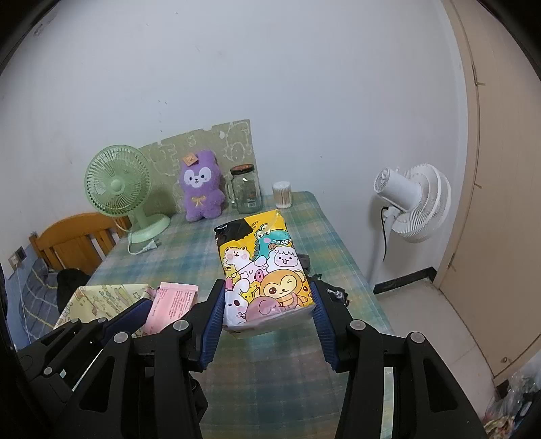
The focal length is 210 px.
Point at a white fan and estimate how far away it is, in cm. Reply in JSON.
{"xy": [418, 194], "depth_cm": 54.7}
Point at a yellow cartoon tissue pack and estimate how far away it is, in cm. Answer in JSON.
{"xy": [267, 288], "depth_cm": 10.6}
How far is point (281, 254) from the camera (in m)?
0.12
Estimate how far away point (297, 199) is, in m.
0.67
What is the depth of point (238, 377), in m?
0.23
